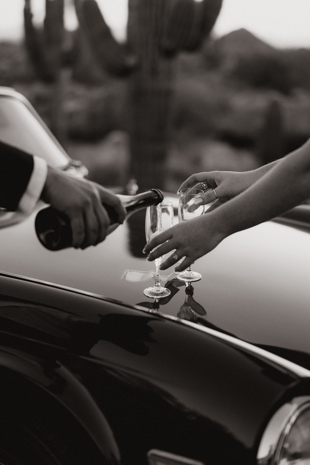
the champagne flute at pixel (x=155, y=228) range from camera (feet) ... 5
